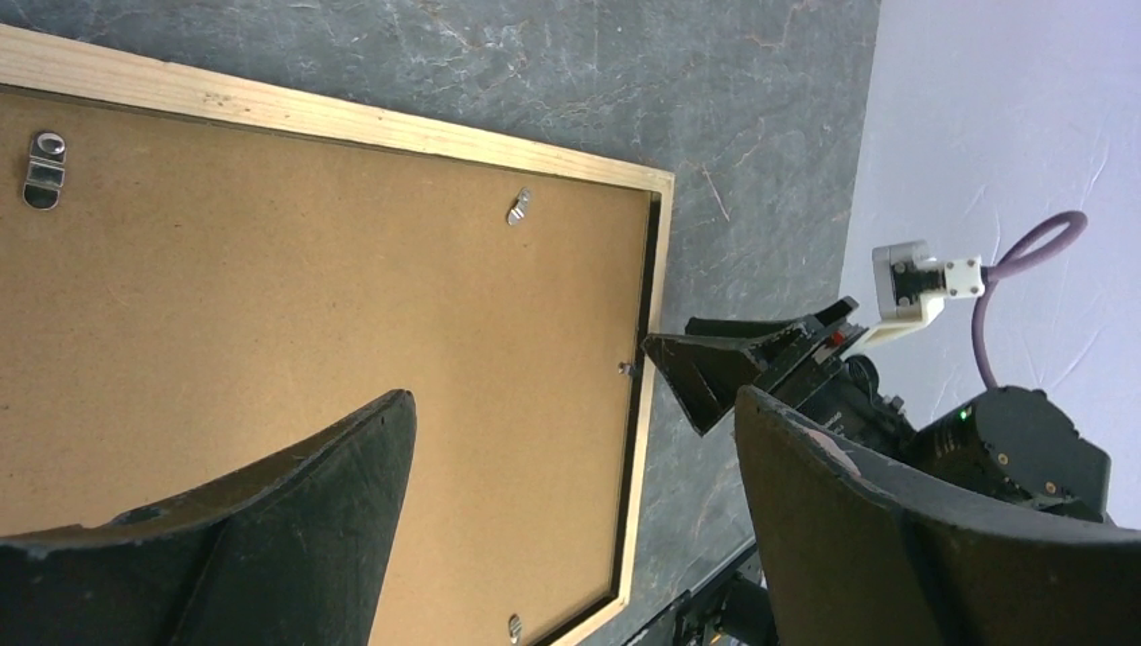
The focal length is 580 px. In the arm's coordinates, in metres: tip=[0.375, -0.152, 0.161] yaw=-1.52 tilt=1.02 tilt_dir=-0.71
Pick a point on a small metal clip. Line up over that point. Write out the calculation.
Small metal clip: pixel (49, 148)
Going straight down, the gripper lands at: (314, 320)
Offset right in the image ~ -0.076 m
Offset up in the image ~ 0.065 m
Image right, in the arm's axes = (cos(yaw), sin(yaw)) = (cos(-1.52), sin(-1.52)) = (0.051, -0.999)
Image up, in the arm's axes = (-sin(yaw), cos(yaw)) = (0.999, 0.051)
Move = offset right * image right + offset up * image up = -0.076 * (0.051, -0.999) + 0.065 * (0.999, 0.051) = (0.061, 0.079) m
Target = tip + move = (0.375, -0.152) + (0.061, 0.079) = (0.436, -0.073) m
Distance to move = sqrt(0.061**2 + 0.079**2) = 0.100 m
Lined up before the move (within 0.02 m)? 0.100 >= 0.02, so no
